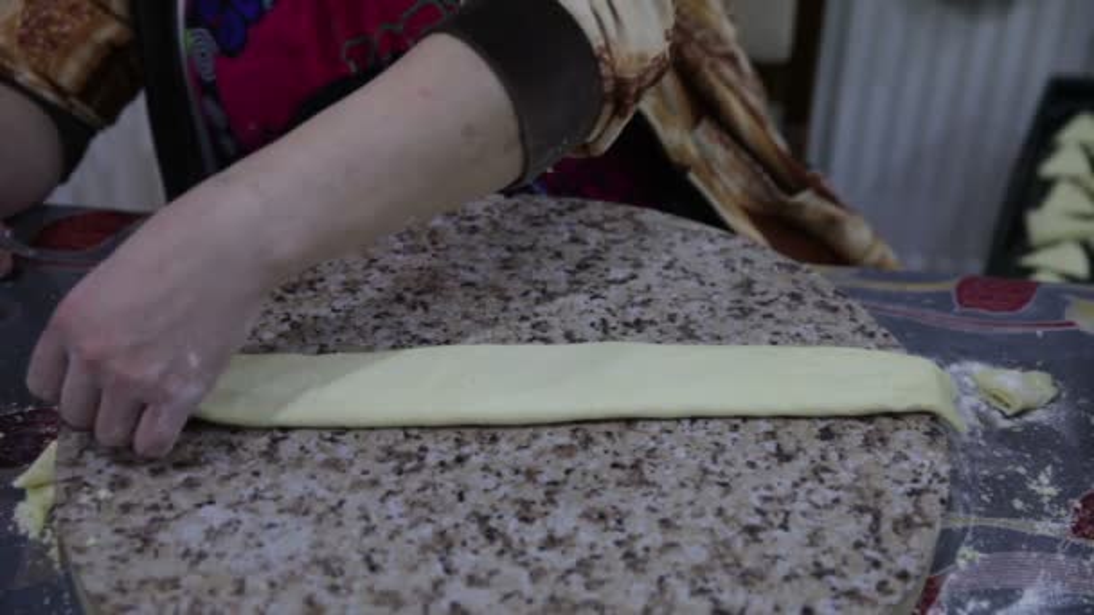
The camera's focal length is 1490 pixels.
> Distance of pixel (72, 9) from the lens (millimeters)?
Approximately 1068 mm.
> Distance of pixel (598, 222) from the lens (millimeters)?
Approximately 1032 mm.
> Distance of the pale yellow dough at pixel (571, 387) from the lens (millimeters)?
Approximately 840 mm.
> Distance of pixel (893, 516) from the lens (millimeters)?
Approximately 765 mm.
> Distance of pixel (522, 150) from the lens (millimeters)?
Approximately 857 mm.
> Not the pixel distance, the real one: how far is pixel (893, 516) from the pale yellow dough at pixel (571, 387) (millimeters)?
Looks like 190 mm.
